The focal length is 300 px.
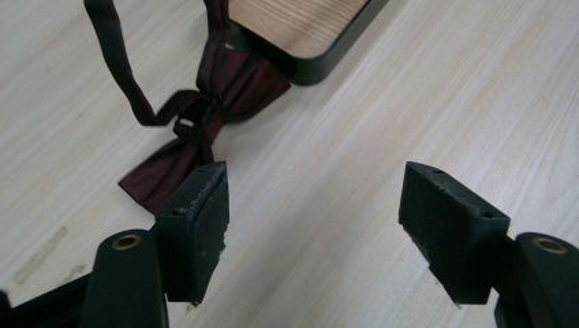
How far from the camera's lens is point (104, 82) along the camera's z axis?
0.215 m

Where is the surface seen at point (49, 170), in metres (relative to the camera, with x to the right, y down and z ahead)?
(-0.159, 0.004, 0.195)

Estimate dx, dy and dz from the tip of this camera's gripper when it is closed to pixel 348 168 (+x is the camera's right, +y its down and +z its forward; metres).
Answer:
(0.027, -0.005, 0.072)

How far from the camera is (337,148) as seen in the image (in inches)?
7.48

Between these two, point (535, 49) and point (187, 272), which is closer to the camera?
point (187, 272)

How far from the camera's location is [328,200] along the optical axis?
18.0cm

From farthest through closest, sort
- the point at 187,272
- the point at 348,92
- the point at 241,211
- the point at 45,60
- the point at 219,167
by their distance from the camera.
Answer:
the point at 45,60 → the point at 348,92 → the point at 241,211 → the point at 219,167 → the point at 187,272

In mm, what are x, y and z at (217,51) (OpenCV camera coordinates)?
(-41, -64, 167)

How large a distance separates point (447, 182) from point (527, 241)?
24mm

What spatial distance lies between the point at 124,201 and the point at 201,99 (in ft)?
0.275

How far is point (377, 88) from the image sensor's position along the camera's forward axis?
0.202 metres

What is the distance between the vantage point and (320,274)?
0.549 feet

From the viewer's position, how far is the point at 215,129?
184 millimetres

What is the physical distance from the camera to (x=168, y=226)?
0.226ft

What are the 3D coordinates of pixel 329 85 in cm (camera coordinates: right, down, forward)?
(2.8, -5.4, 20.4)

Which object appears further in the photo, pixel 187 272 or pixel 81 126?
pixel 81 126

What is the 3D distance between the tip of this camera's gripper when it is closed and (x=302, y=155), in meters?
0.077

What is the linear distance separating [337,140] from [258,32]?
0.096m

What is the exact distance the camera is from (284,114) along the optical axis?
19.9 centimetres

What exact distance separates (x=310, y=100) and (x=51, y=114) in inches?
7.24

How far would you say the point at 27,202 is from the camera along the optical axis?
7.44 inches

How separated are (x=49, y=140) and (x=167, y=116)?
11.5cm

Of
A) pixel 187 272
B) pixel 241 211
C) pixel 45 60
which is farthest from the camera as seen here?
pixel 45 60

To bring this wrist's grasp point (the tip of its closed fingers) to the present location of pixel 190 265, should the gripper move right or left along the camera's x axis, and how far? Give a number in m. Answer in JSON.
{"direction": "left", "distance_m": 0.033}

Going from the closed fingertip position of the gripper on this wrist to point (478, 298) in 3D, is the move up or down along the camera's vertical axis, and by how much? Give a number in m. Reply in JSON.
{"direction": "down", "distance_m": 0.026}

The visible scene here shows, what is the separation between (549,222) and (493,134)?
0.059 meters
